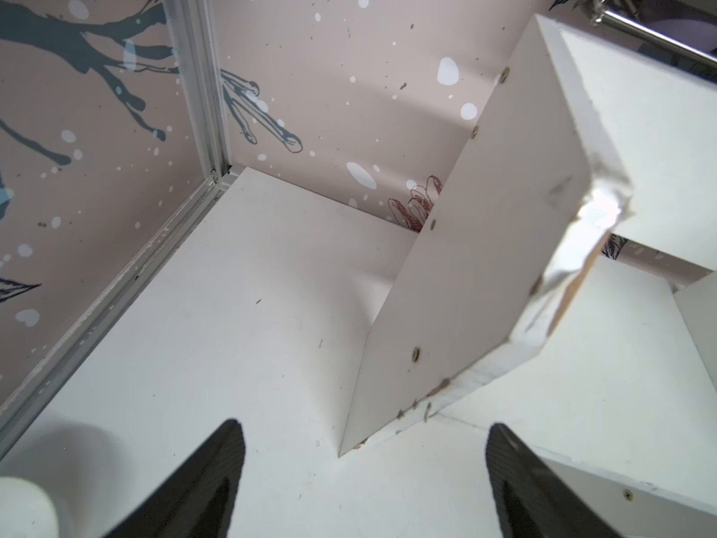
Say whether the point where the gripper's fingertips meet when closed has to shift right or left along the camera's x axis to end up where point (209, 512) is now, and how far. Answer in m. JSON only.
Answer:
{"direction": "left", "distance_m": 0.043}

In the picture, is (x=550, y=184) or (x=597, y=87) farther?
(x=597, y=87)

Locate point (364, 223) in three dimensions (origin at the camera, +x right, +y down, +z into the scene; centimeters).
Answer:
(1.2, -7.7, 54.2)

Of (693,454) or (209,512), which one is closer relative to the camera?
(209,512)

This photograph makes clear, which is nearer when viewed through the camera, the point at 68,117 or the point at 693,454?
the point at 693,454

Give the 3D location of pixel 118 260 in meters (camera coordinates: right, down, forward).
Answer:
(-0.344, -0.012, 0.445)

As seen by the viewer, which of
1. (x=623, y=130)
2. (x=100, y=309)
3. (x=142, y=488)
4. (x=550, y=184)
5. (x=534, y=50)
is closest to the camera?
(x=550, y=184)

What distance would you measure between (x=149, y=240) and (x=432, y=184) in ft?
1.560

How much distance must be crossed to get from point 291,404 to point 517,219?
338mm

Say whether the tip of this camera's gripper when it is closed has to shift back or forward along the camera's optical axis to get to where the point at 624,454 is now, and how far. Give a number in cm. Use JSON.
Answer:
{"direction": "forward", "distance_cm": 5.4}

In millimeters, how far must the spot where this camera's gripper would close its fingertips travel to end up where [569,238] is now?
77

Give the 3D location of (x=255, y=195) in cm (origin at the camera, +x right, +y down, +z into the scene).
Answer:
(-17.9, -12.0, 52.9)

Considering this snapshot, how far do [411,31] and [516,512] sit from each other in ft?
1.495

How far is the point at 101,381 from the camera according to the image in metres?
0.338

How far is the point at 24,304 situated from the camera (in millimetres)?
339

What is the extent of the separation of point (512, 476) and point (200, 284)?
0.427 metres

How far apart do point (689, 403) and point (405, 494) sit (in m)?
0.266

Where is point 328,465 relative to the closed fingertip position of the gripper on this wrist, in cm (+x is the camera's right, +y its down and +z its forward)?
(-3.6, 15.2, 23.8)

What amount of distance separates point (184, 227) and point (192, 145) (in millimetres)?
135

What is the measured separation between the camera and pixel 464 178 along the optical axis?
171mm

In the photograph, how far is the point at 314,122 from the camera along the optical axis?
49.4cm

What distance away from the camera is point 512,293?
86mm

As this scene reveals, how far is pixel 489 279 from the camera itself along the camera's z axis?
0.103 m

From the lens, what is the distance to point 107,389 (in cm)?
33.5

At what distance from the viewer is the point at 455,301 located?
0.420ft

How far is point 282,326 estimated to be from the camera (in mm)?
411

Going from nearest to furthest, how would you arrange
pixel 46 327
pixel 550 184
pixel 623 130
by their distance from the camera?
pixel 550 184, pixel 623 130, pixel 46 327
